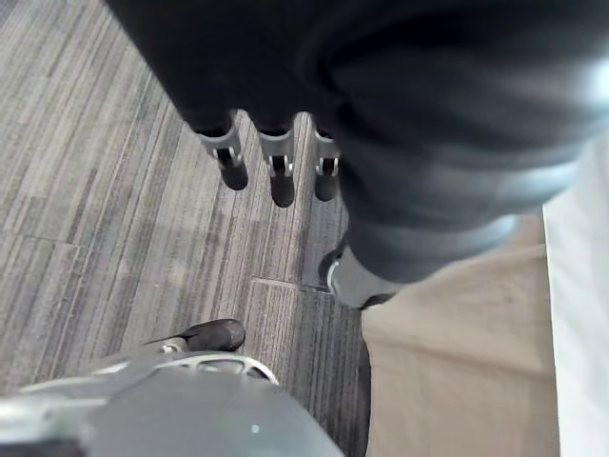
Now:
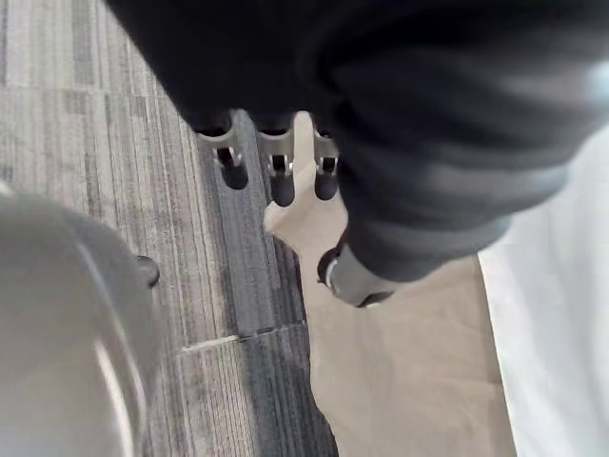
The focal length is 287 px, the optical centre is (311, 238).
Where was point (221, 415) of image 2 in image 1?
[269, 342]
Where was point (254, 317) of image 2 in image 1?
[316, 276]
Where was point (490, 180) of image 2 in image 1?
on the gripper
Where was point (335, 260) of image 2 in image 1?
on the gripper
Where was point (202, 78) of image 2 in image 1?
on the gripper
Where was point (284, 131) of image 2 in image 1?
on the gripper
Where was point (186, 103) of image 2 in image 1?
on the gripper
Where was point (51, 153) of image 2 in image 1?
hidden
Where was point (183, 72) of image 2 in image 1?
on the gripper
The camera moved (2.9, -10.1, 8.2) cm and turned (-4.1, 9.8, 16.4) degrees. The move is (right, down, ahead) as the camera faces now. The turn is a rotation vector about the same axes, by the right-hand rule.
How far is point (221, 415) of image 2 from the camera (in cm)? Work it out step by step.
Match in image 1: (269, 342)
Lens distortion: small
Without the rotation = (269, 342) rotated by (4.1, -9.8, -16.4) degrees = (248, 337)
Shift in y = 337 − 415 = -78 px
Pixels from centre = 337 − 238 = 99 px
Depth = (focal length × move down − pixels from centre × move ahead) ÷ shift = (287 × (-10.1) − 99 × 8.2) ÷ (-78) = (-2898.7 − 811.8) ÷ (-78) = -3710.5 ÷ (-78) = 47.6 cm
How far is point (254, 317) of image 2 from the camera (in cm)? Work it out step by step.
Match in image 1: (316, 276)
Lens distortion: small
Without the rotation = (316, 276) rotated by (4.1, -9.8, -16.4) degrees = (275, 260)
Shift in y = 260 − 317 = -57 px
Pixels from centre = 260 − 238 = 22 px
Depth = (focal length × move down − pixels from centre × move ahead) ÷ shift = (287 × (-10.1) − 22 × 8.2) ÷ (-57) = (-2898.7 − 180.4) ÷ (-57) = -3079.1 ÷ (-57) = 54.0 cm
